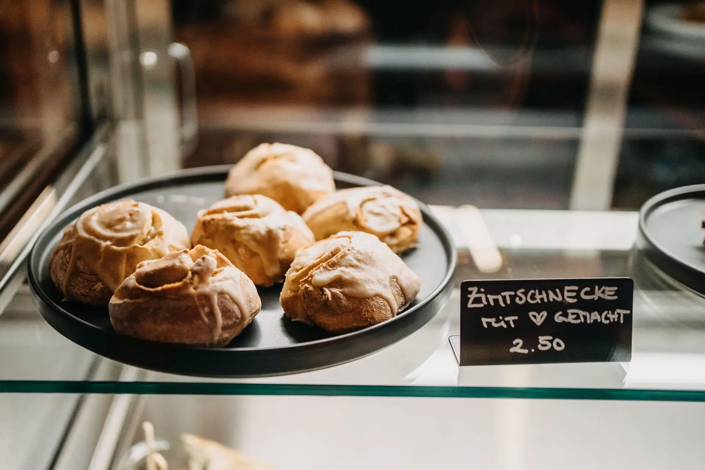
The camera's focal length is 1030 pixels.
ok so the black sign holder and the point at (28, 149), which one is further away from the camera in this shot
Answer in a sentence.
Measured from the camera, the farther of the black sign holder and the point at (28, 149) is the point at (28, 149).
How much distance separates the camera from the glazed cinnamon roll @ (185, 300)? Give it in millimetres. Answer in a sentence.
Looking through the camera, the glazed cinnamon roll @ (185, 300) is about 630 millimetres away.
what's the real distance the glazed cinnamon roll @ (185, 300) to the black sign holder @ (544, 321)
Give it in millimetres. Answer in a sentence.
Measured point to point, the glazed cinnamon roll @ (185, 300) and the black sign holder @ (544, 321) are 224 millimetres apart.
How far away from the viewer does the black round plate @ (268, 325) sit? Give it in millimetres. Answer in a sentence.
Seen from the camera, the black round plate @ (268, 325) lies at a depth of 667 millimetres.
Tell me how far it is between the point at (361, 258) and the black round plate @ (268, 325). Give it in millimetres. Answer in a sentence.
The black round plate @ (268, 325) lies at a distance from the point at (361, 258) of about 75 millimetres.
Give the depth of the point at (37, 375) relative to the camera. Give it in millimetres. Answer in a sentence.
The distance from the camera to the point at (37, 375) is 651 millimetres.
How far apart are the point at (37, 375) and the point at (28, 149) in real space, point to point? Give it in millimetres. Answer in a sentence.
The real-world distance between the point at (37, 375) and the point at (28, 149) is approximately 282 millimetres.
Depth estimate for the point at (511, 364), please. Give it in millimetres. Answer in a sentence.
In camera coordinates, the point at (511, 364) has a depth of 654 millimetres.
